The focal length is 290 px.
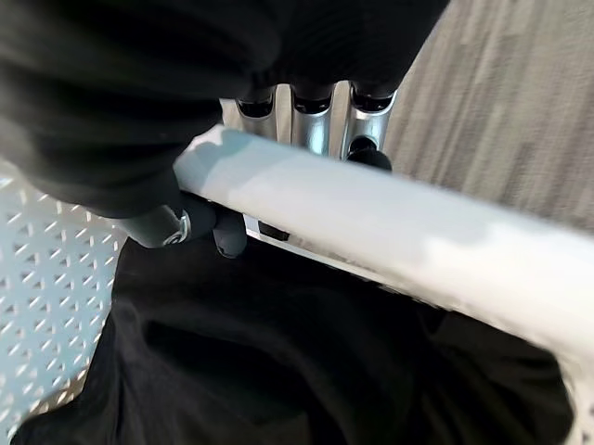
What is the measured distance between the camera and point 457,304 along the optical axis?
0.09 metres

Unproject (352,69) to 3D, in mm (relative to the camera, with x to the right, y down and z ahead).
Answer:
(18, -44, 77)

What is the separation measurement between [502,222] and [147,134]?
87 millimetres

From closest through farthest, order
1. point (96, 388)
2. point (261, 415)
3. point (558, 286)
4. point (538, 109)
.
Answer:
point (558, 286) → point (261, 415) → point (96, 388) → point (538, 109)

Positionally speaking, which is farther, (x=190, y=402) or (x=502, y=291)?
(x=190, y=402)

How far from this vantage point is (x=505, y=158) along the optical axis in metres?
0.62

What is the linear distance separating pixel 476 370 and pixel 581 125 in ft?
2.20

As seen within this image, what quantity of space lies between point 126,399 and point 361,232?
18.6 cm

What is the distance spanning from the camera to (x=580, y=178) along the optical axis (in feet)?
1.74

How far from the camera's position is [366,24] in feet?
0.20

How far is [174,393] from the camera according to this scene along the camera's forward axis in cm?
15.7

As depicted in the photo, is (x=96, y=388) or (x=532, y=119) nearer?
(x=96, y=388)

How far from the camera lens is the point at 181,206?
0.09 meters

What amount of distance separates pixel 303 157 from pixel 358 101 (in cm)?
3.1

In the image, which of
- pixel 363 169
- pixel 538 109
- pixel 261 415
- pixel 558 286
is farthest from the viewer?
pixel 538 109

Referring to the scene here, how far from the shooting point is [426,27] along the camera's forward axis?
67mm

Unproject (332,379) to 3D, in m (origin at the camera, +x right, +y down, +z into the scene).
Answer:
(0.025, 0.072, 0.148)

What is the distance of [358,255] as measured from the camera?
3.85 inches

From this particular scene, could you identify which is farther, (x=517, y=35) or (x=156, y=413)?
(x=517, y=35)

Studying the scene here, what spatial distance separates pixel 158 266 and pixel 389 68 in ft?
0.54

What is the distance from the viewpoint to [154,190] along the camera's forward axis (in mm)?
74

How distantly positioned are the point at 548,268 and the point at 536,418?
0.10 meters

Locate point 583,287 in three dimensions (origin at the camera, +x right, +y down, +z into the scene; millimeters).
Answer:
(70, 12, 68)
